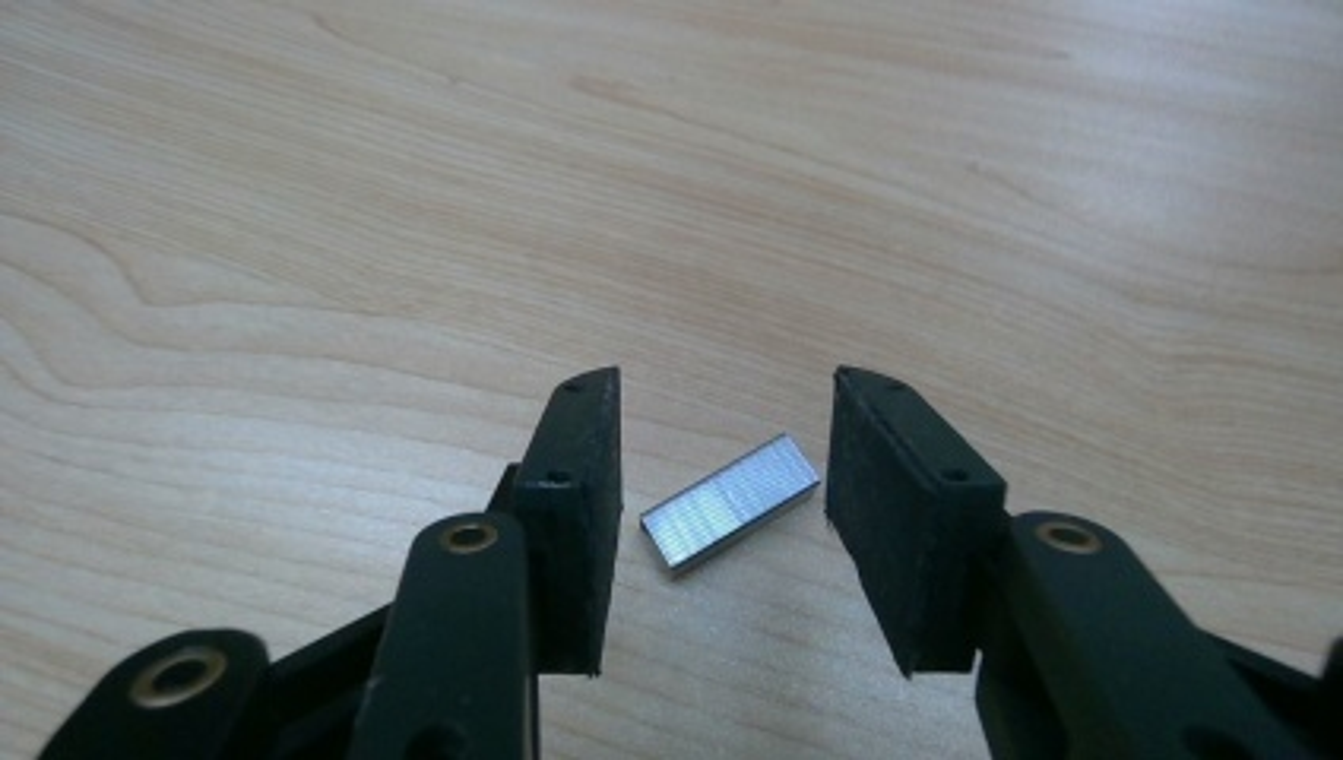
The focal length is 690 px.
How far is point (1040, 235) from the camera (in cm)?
17.7
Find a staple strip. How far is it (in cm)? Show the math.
Location: (730, 501)
Edge pixels: (656, 546), (805, 457)
Size in the image = sqrt((805 - 656)^2 + (546 - 457)^2) = 174 px
Actual size ≈ 3.5 cm
Depth = focal length * actual size / size in the image = 690 * 3.5 / 174 = 13.9 cm
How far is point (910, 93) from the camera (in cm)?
20.2
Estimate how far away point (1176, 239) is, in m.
0.18
